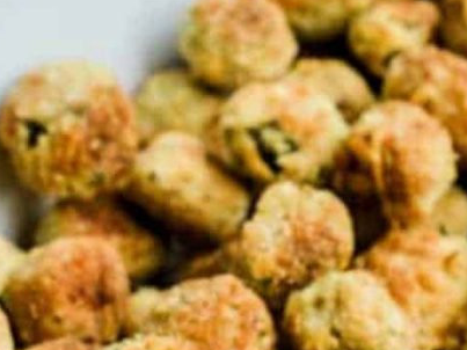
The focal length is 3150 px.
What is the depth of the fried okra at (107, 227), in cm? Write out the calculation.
Opposite edges: (43, 213), (163, 260)
True size: about 1.9 cm
Apparent size = sqrt((163 - 43)^2 + (260 - 213)^2) = 129 px
Distance from the camera = focal length * true size / apparent size = 3150 * 1.9 / 129 = 46.4 cm
